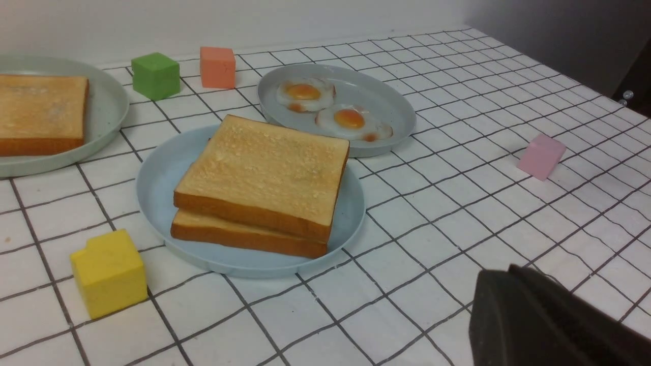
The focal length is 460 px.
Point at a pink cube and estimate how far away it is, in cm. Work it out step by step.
Pixel: (545, 150)
Edges: (531, 175), (551, 138)
Size in pixels = √((551 − 531)² + (175 − 138)²) = 42 px
Real size ≈ 4.9 cm
Depth = focal length × real size ÷ size in pixels = 460 × 4.9 ÷ 42 = 53.7 cm
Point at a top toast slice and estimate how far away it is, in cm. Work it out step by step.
Pixel: (261, 181)
Edges: (196, 159), (338, 191)
Size in pixels = √((338 − 196)² + (191 − 159)²) = 146 px
Real size ≈ 11.6 cm
Depth = focal length × real size ÷ size in pixels = 460 × 11.6 ÷ 146 = 36.5 cm
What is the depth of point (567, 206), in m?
0.510
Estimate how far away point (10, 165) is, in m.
0.356
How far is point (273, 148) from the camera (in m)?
0.399
